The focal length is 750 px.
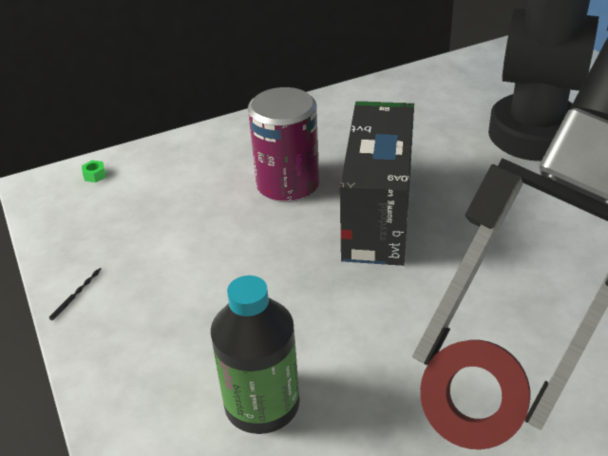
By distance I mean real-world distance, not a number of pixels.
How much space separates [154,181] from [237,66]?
0.46 metres

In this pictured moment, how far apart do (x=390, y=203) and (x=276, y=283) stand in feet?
0.46

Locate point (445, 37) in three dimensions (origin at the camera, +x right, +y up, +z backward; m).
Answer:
(0.273, 0.369, -1.457)

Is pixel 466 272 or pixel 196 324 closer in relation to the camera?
pixel 466 272

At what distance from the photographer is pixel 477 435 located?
17.15 inches

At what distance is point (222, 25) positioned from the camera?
123.7cm

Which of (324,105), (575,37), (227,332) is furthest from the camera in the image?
(324,105)

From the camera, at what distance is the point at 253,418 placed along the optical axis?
0.61 m

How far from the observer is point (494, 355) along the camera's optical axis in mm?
438

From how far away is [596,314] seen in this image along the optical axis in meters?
0.42

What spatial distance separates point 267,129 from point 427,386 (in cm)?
41.0

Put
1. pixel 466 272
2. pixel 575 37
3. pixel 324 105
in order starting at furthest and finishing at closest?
pixel 324 105, pixel 575 37, pixel 466 272

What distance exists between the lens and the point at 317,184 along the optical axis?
33.98 inches

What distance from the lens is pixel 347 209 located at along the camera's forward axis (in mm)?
728

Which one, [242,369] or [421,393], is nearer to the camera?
[421,393]

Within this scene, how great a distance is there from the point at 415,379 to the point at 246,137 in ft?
1.40

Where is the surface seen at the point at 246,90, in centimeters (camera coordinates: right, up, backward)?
(-10.2, 24.3, -133.0)

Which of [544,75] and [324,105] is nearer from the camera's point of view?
[544,75]

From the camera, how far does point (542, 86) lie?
0.85m

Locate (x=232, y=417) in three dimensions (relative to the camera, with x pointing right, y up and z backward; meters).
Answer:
(-0.059, -0.156, -0.621)

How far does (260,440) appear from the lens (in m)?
0.62

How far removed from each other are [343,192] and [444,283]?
0.14 metres

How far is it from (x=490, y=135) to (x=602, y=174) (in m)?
0.52
